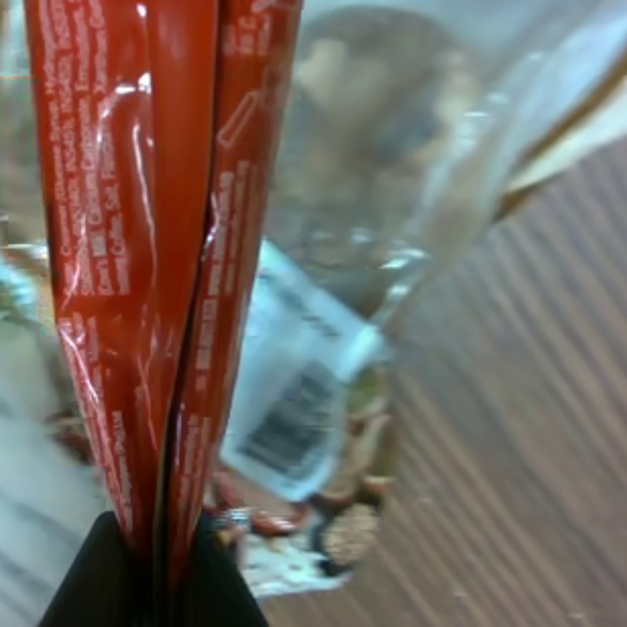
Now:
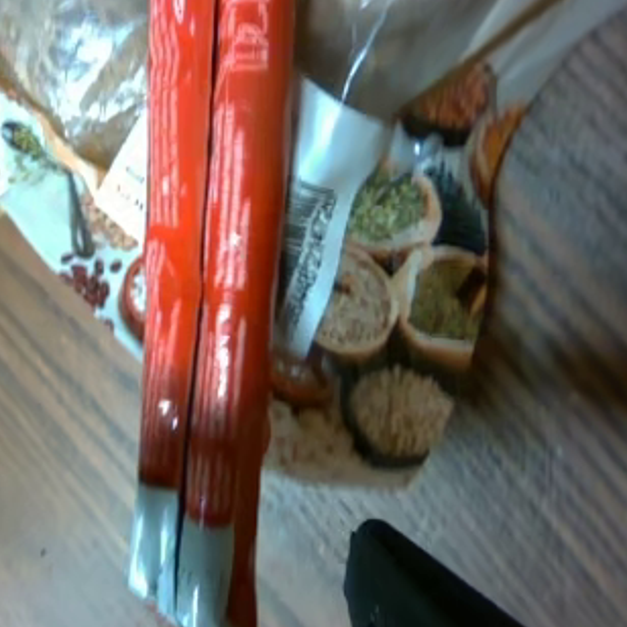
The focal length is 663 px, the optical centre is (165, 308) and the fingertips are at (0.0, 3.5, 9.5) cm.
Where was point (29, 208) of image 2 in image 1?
[5, 365]
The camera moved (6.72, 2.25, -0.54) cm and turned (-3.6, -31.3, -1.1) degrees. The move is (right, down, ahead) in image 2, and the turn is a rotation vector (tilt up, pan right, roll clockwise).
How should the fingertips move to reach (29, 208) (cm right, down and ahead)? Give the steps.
In image 1: (5, 365)
Lens distortion: small
Without the rotation = (5, 365) rotated by (3.6, 31.3, 1.1) degrees = (376, 323)
Disparity in x = 376 − 29 = 347 px
Pixels from centre = 376 − 165 = 211 px
Depth = (focal length × move right − pixels from centre × move ahead) ÷ disparity = (663 × 6.72 − 211 × (-0.54)) ÷ 347 = (4455.36 − (-113.94)) ÷ 347 = 4569.3 ÷ 347 = 13.2 cm
Right of the camera = (x − centre x) × depth ÷ focal length = (29 − 165) × 13.2 ÷ 663 = -2.7 cm
Down from the camera = (y − centre y) × depth ÷ focal length = (208 − 308) × 13.2 ÷ 663 = -2.0 cm
From the fingertips = (right, down, depth) − fingertips = (-2.7, -2.0, 13.2) − (0.0, 3.5, 9.5) = (-2.7, -5.5, 3.7) cm
Between the fingers? no
